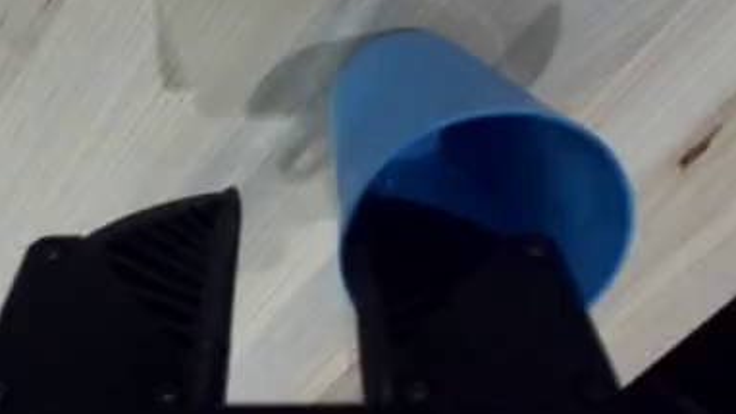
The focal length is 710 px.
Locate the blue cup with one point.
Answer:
(449, 128)

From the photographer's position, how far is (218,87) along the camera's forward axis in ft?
0.84

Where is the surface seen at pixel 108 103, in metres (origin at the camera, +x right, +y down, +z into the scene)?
(-0.096, -0.039, 0.251)

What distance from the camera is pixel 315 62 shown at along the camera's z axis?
25.7cm

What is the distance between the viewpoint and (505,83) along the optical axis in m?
0.19

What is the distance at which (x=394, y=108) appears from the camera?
196 millimetres

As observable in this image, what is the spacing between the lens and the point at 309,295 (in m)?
0.31

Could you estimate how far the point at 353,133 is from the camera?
206 millimetres

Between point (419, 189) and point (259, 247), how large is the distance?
0.237 feet

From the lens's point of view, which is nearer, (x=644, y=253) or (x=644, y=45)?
(x=644, y=45)

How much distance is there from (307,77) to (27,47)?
102mm

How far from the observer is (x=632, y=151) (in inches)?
11.81

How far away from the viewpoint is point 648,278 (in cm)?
33.6

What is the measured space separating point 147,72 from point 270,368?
0.498 ft

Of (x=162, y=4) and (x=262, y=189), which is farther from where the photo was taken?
(x=262, y=189)

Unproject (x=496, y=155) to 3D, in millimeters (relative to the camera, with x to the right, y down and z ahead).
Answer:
(44, -18, 252)

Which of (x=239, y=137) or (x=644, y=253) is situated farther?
(x=644, y=253)

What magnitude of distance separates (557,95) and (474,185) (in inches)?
2.16
